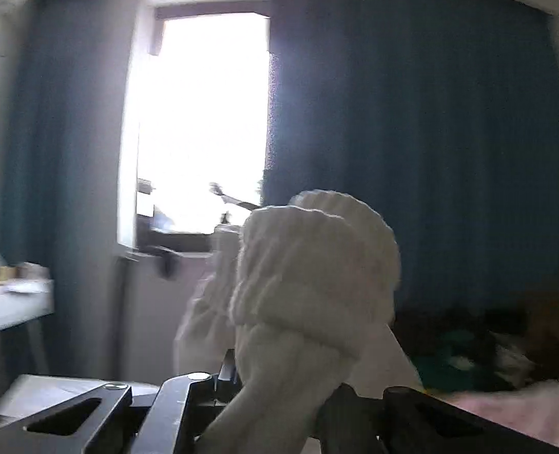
(1) the point at column 53, row 190 further from lens than the point at column 534, row 317
Return a boolean.
Solution: true
(2) Looking at this photo, what's the depth of the point at column 140, row 30?
Solution: 1.87 m
(3) Tell me the distance from the viewpoint to the point at column 29, row 264.
Solution: 1.54 m
(4) I need the actual distance from the point at column 53, row 190 to the point at column 29, row 264, not the on-screen one.
Solution: 0.43 m
(5) What's the distance from my viewpoint to the point at column 323, row 172?
Solution: 1.69 m
(6) Say the depth of the point at column 200, row 187.
Solution: 1.86 m
